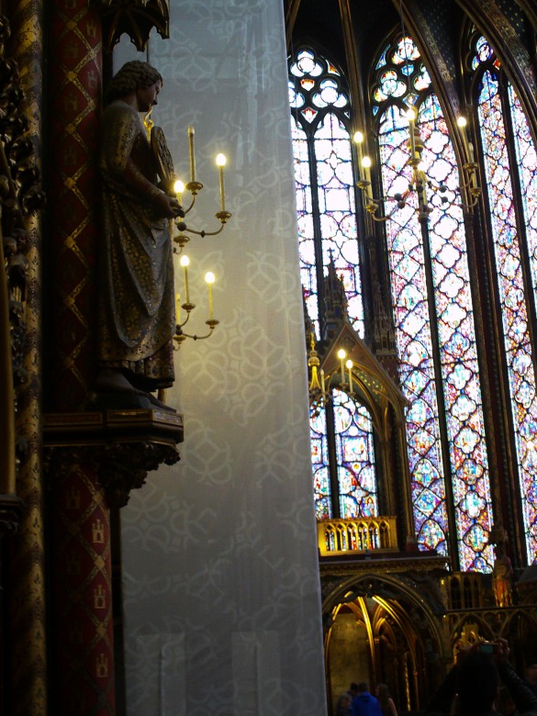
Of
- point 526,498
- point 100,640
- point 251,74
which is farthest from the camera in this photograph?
point 526,498

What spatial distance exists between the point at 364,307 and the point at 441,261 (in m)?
1.69

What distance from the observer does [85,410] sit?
4.68m

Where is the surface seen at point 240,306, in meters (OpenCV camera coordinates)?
(-0.15, -0.27, 5.87)

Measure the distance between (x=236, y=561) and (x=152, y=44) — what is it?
2889mm

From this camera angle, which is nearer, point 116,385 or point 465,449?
point 116,385

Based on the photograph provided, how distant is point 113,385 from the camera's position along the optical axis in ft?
15.4

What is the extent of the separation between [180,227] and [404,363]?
51.5ft

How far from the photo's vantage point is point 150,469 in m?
4.79

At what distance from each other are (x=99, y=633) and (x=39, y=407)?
37.9 inches

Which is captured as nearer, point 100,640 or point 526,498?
point 100,640

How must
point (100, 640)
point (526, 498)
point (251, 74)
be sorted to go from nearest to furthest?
1. point (100, 640)
2. point (251, 74)
3. point (526, 498)

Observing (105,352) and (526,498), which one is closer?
(105,352)

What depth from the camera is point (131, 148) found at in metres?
4.91

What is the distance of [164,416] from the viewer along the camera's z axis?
464 centimetres

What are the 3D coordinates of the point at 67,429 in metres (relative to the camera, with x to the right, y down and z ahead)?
(-0.83, 0.29, 4.66)

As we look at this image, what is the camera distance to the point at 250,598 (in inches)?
214

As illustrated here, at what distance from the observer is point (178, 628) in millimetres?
5355

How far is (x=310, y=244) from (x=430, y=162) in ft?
9.25

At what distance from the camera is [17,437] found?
4436 mm

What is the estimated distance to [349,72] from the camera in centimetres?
2212

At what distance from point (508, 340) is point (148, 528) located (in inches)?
610

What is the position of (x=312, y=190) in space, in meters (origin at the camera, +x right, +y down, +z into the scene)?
(0.87, -3.31, 22.28)
